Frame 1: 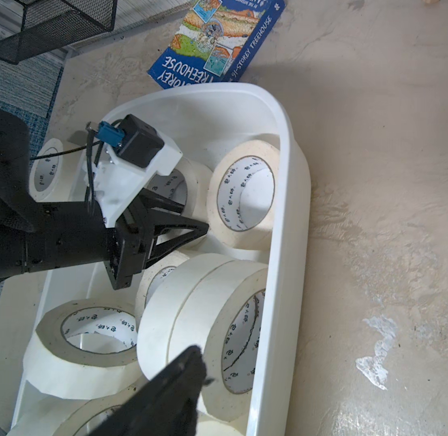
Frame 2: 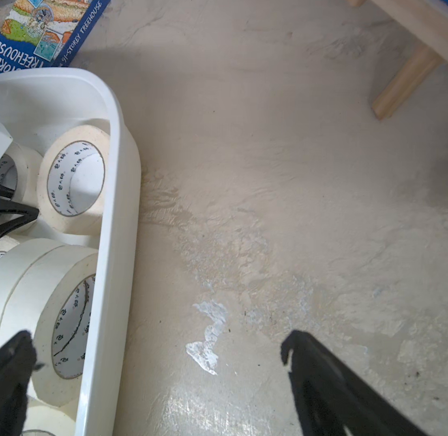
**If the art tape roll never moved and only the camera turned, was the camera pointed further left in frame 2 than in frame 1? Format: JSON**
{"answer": "no"}

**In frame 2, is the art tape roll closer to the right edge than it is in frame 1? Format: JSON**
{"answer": "no"}

